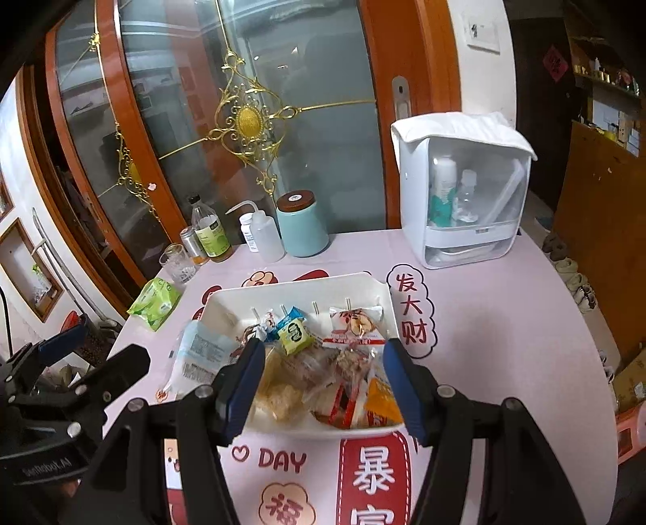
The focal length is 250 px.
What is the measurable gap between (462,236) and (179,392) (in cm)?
52.9

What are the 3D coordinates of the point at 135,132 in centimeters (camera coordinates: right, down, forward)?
(-52.5, -40.6, 44.6)

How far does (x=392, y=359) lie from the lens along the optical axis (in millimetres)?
109

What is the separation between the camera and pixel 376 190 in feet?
1.94

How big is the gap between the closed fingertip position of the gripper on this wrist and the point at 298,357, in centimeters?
23.6

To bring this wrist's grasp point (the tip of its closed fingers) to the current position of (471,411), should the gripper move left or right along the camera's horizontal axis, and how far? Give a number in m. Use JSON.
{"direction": "right", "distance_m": 0.051}

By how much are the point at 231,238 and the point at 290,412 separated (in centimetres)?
56.3

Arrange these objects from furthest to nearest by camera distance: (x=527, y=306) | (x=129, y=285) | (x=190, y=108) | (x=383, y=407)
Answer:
(x=129, y=285)
(x=190, y=108)
(x=527, y=306)
(x=383, y=407)

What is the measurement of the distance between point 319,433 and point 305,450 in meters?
0.09

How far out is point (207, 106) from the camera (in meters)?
0.44

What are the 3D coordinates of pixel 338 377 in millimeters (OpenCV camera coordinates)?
(20, 137, 322)

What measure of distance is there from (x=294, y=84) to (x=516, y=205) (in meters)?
0.53

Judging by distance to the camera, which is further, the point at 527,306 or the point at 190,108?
the point at 190,108

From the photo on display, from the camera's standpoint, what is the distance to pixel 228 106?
0.45 meters

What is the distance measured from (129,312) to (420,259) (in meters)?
0.70

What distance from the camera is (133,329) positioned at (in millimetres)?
515

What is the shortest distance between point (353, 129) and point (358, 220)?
25.3cm

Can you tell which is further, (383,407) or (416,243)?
(416,243)

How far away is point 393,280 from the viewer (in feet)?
1.59

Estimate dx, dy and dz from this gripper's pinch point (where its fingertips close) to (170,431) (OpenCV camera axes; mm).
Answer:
(-56, 19, -66)

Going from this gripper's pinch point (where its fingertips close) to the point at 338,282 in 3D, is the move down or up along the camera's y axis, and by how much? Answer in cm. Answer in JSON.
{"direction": "up", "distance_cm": 2.9}

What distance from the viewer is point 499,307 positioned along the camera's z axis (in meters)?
0.38

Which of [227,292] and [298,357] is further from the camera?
[227,292]

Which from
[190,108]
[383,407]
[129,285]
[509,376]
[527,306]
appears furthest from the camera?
[129,285]

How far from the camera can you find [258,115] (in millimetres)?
463

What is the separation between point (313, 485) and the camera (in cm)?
24.3

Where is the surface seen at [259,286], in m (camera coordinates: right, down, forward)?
(-0.110, 0.015, 0.413)
